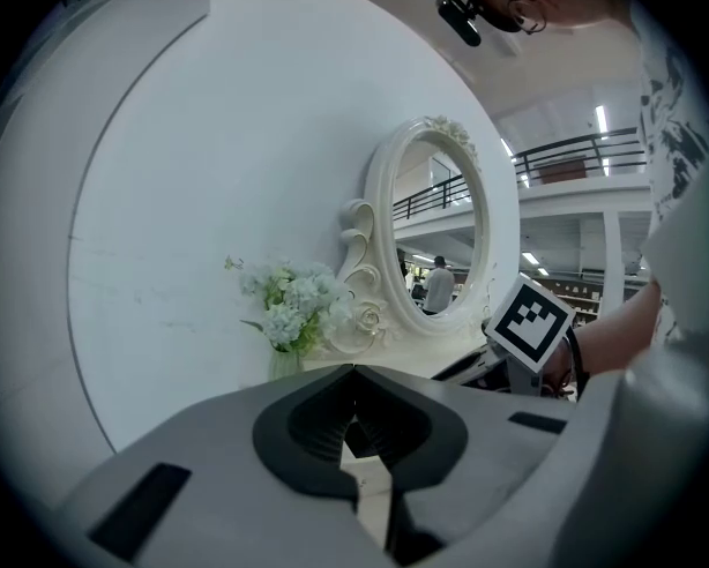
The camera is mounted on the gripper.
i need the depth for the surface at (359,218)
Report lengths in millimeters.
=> About 332 millimeters from the camera.
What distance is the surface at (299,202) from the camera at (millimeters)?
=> It's 328 millimeters away.
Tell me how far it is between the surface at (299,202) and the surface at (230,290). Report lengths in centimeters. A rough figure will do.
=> Somewhere around 22 centimeters.
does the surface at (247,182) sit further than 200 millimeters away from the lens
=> yes
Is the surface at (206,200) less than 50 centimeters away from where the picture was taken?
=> yes
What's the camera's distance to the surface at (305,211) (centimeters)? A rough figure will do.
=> About 34 centimeters from the camera.
